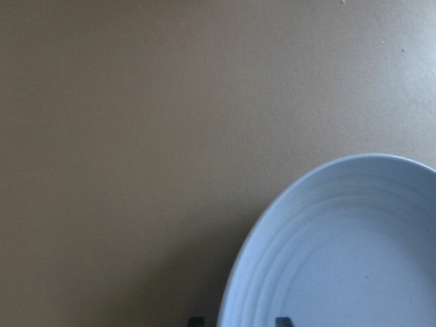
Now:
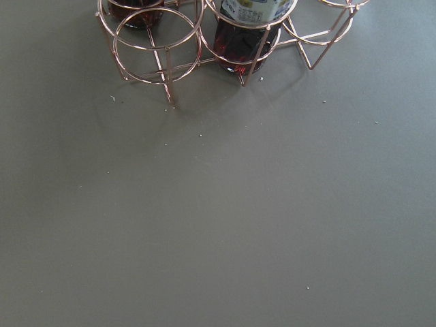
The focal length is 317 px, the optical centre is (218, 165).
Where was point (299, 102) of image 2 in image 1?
out of view
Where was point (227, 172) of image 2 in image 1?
[189, 45]
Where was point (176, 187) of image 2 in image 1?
[94, 39]
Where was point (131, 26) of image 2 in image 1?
out of view
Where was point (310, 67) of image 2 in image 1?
out of view
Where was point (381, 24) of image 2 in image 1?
out of view
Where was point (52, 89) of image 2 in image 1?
out of view
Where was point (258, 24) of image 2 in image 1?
out of view
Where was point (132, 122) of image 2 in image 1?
out of view
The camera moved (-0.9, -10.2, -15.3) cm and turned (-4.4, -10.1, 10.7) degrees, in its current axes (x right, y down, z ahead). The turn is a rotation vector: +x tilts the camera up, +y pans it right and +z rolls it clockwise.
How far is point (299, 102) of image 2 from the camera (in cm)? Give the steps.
In image 1: out of view, so can't triangulate
Depth ≈ 38.6 cm
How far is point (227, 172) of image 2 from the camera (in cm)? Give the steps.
In image 1: (189, 45)
Lens distortion: small
Corrected for the turn = (189, 45) rotated by (4.4, 10.1, -10.7) degrees = (220, 20)
Shift in y = 20 - 172 = -152 px
Pixels from centre = 20 - 165 = -145 px
Depth = (focal length * move down - pixels from centre * move ahead) / shift = (317 * (-10.2) - (-145) * (-15.3)) / (-152) = (-3233.4 - 2218.5) / (-152) = -5451.9 / (-152) = 35.9 cm
